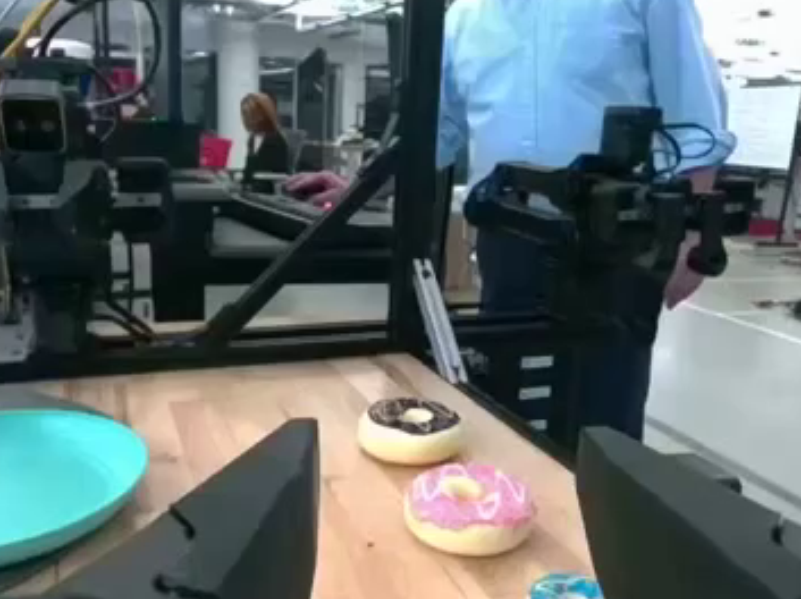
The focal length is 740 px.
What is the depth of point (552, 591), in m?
0.36
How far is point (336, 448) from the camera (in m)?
0.53
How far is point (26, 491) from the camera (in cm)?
44.2
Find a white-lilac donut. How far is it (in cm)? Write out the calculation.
Pixel: (468, 504)
Edges: (405, 509), (534, 509)
Size in pixels = 534 - 405 = 129 px
Real size ≈ 7.5 cm
Depth = focal length * real size / size in pixels = 740 * 7.5 / 129 = 43.0 cm
